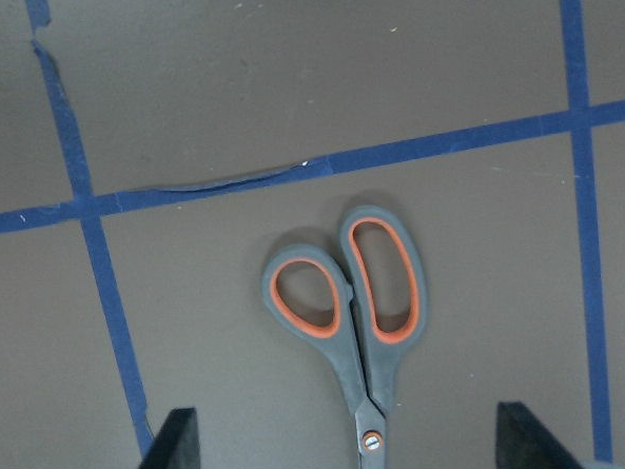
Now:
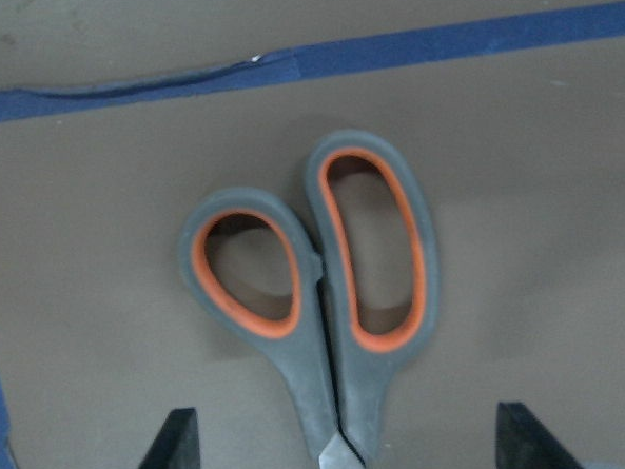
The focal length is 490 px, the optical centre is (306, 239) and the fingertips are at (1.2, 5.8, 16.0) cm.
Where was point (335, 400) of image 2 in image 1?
[364, 375]
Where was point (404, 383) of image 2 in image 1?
[408, 362]
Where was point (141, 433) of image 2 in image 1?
[235, 406]
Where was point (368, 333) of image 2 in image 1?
[383, 332]
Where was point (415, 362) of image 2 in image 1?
[415, 348]
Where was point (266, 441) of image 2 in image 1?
[319, 403]
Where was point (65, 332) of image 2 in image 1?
[184, 341]
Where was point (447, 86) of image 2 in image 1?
[426, 174]
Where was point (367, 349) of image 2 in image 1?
[383, 342]
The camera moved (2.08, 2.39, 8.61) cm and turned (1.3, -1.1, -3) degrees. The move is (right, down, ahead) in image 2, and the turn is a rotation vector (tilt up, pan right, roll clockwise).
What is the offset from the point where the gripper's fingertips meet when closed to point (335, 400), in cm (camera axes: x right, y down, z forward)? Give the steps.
In image 1: (364, 375)
Lens distortion: small
Without the rotation = (364, 375) rotated by (-1.3, 1.1, 3) degrees = (366, 391)
Disparity in x = 366 − 335 = 31 px
Pixels from centre = 366 − 306 = 60 px
Depth = (focal length × move right − pixels from centre × move ahead) / disparity = (490 × 2.08 − 60 × 8.61) / 31 = (1019.2 − 516.6) / 31 = 502.6 / 31 = 16.2 cm
Right of the camera = (x − centre x) × depth / focal length = (335 − 306) × 16.2 / 490 = 1.0 cm
Down from the camera = (y − centre y) × depth / focal length = (400 − 239) × 16.2 / 490 = 5.3 cm
Offset = (right, down, depth) − fingertips = (1.0, 5.3, 16.2) − (1.2, 5.8, 16.0) = (-0.2, -0.5, 0.2) cm
Is that point where the fingertips would close? yes
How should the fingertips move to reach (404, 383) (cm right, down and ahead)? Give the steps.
In image 1: (408, 362)
Lens distortion: small
Without the rotation = (408, 362) rotated by (-1.3, 1.1, 3) degrees = (412, 380)
Disparity in x = 412 − 404 = 8 px, too small to triangulate
Estimated depth ≈ 16.6 cm
Right of the camera = (x − centre x) × depth / focal length = (404 − 306) × 16.6 / 490 = 3.3 cm
Down from the camera = (y − centre y) × depth / focal length = (383 − 239) × 16.6 / 490 = 4.9 cm
Offset = (right, down, depth) − fingertips = (3.3, 4.9, 16.6) − (1.2, 5.8, 16.0) = (2.1, -0.9, 0.6) cm
Is that point where the fingertips would close? maybe
